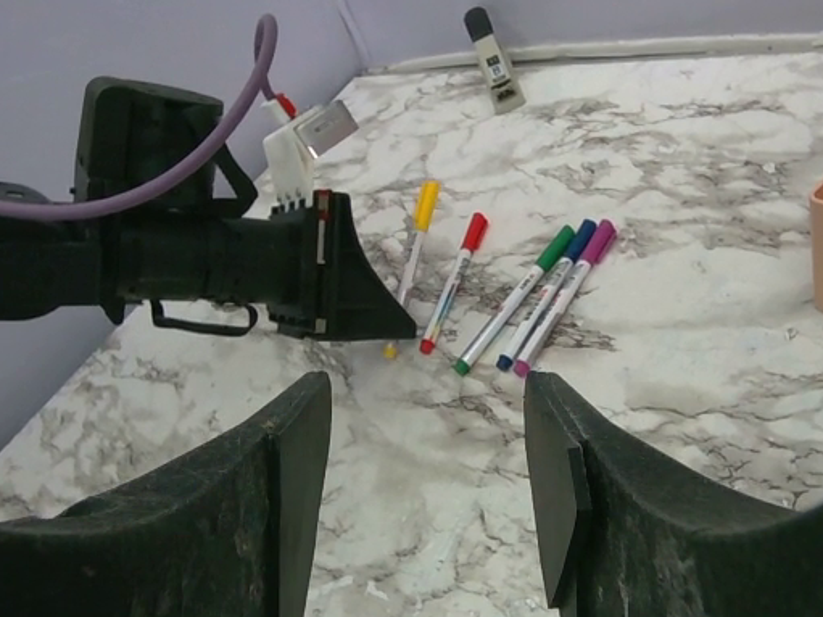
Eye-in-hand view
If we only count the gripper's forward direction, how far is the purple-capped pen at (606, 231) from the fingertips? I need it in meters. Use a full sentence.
Only counting the approach direction, the purple-capped pen at (606, 231) is forward of the fingertip plane by 0.260 m.

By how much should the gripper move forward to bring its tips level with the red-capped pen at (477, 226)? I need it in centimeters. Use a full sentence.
The gripper's remaining advance to be level with the red-capped pen at (477, 226) is 31.3 cm.

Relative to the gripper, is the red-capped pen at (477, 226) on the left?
Nope

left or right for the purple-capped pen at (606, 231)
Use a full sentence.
In the photo, the purple-capped pen at (606, 231) is found to the right of the gripper.

